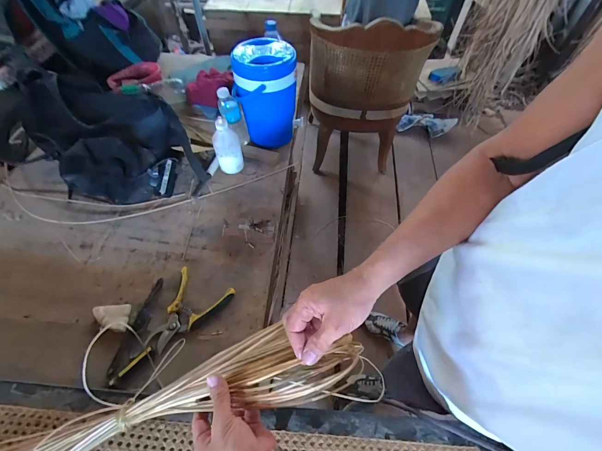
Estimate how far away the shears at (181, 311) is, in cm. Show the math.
Opposite edges: (187, 268), (148, 347)
Actual size across the view ≈ 18.9 cm
Apparent size = √((187 − 148)² + (347 − 268)²) = 88 px
Focal length ≈ 290 px
Depth = focal length × actual size / apparent size = 290 × 18.9 / 88 = 62.3 cm
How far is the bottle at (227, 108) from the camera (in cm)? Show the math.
Opposite edges: (221, 86), (234, 124)
Actual size across the view ≈ 11.1 cm
Apparent size = √((234 − 221)² + (124 − 86)²) = 40 px
Depth = focal length × actual size / apparent size = 290 × 11.1 / 40 = 80.5 cm
